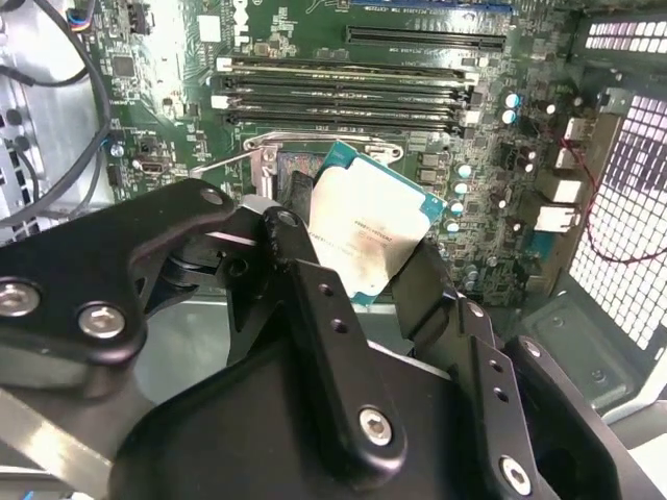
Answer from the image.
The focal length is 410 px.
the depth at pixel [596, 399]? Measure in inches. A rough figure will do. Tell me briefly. The distance from the camera to pixel [596, 399] is 8 inches.
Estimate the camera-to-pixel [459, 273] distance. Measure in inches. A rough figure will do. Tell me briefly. Along the camera's viewing axis, pixel [459, 273] is 12 inches out.
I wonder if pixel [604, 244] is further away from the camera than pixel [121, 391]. Yes
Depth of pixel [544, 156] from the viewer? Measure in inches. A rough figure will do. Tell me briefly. The camera is separated from pixel [544, 156] by 11 inches.
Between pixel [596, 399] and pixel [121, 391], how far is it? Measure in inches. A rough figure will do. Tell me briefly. Pixel [121, 391] and pixel [596, 399] are 9 inches apart.
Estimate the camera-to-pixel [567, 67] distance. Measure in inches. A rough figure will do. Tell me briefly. The camera sees pixel [567, 67] at a depth of 10 inches.
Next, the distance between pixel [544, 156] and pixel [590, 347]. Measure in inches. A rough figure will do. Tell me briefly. The 3D distance between pixel [544, 156] and pixel [590, 347] comes to 5 inches.
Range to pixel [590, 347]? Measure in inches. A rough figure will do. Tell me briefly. The distance between the lens and pixel [590, 347] is 9 inches.
